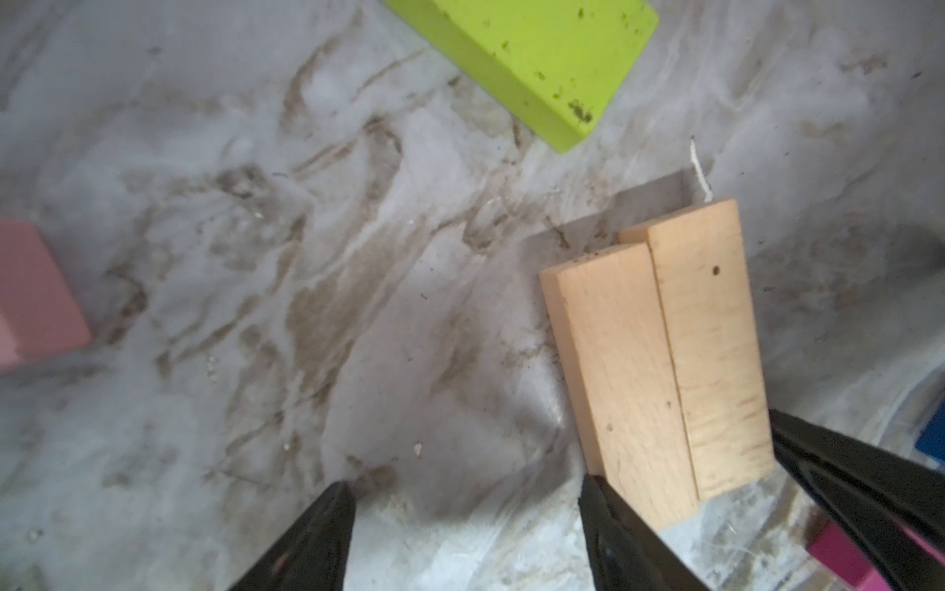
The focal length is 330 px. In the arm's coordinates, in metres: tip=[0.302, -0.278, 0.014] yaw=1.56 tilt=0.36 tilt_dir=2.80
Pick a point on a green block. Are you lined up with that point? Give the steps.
Green block: pixel (527, 55)
Going straight down, the gripper lands at: (461, 486)
Error right in the picture ≈ 0.013 m
Error up in the picture ≈ 0.104 m
Picture right, in the arm's axes = (cos(yaw), sin(yaw)) = (cos(1.56), sin(1.56)) = (0.011, 1.000)
Picture up, in the arm's axes = (-sin(yaw), cos(yaw)) = (-1.000, 0.011)
Move = error right · picture right + error up · picture up = 0.013 · (0.011, 1.000) + 0.104 · (-1.000, 0.011) = (-0.104, 0.014) m
New position = tip + move = (0.302, -0.278) + (-0.104, 0.014) = (0.198, -0.264) m
Distance to move = √((-0.104)² + 0.014²) = 0.105 m
Lined up (within 0.02 m)? 0.105 ≥ 0.02, so no
